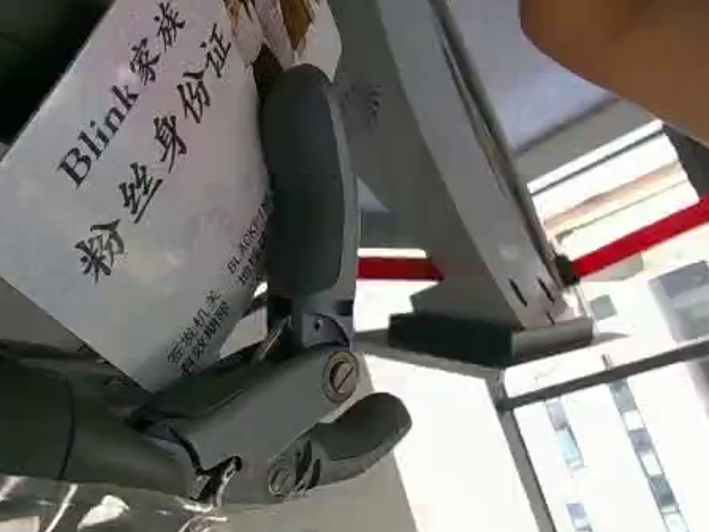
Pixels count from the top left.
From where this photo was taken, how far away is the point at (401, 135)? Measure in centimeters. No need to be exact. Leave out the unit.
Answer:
118
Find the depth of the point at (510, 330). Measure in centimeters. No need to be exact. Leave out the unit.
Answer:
105
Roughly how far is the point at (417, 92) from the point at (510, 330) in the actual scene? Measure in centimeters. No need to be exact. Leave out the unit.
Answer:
45
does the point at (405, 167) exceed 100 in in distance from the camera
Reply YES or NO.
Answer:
NO
